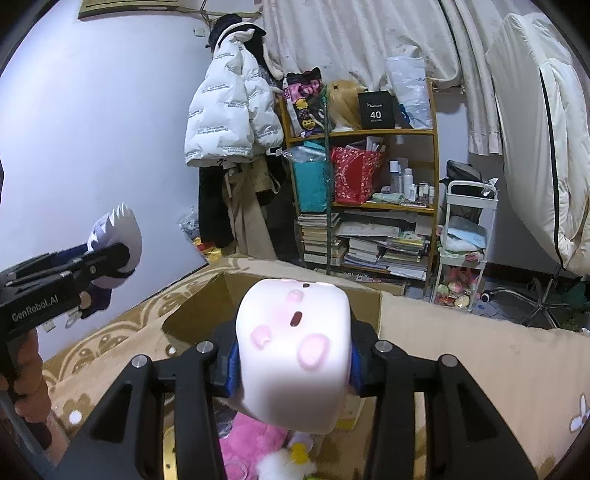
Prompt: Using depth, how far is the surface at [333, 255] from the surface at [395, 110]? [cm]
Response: 75.5 cm.

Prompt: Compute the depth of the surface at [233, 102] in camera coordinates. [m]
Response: 0.791 m.

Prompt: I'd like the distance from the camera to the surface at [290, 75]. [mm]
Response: 808 mm.

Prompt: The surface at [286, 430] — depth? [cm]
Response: 18.6 cm.

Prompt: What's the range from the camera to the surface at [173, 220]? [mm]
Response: 1190 mm.

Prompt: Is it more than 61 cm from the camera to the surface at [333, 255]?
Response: Yes.

